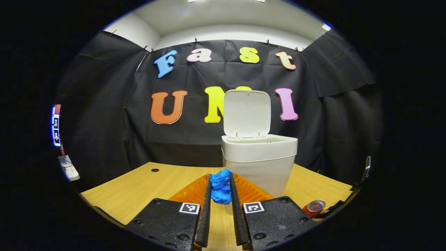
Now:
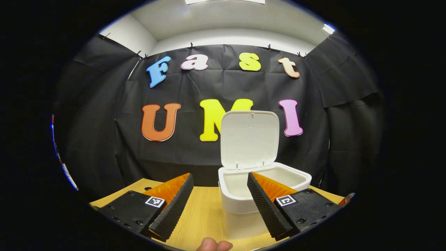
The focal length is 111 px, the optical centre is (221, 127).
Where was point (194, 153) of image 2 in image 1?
[199, 133]
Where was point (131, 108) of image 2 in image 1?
[140, 97]
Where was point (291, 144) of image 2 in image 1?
[287, 129]
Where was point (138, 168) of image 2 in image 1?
[145, 151]
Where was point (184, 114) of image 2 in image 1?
[190, 100]
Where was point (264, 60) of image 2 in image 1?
[263, 54]
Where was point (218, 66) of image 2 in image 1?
[221, 58]
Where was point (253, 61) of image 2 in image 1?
[253, 54]
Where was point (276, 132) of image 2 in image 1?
[269, 108]
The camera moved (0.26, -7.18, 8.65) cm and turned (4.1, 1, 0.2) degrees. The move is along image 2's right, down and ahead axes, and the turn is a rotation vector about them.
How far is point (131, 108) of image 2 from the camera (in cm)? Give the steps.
Same point in image 1: (140, 97)
Lens distortion: too large to triangulate
Depth by eye ≈ 61.3 cm
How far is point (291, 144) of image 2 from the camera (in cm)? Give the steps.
Same point in image 1: (287, 129)
Lens distortion: too large to triangulate
Depth by eye ≈ 64.8 cm
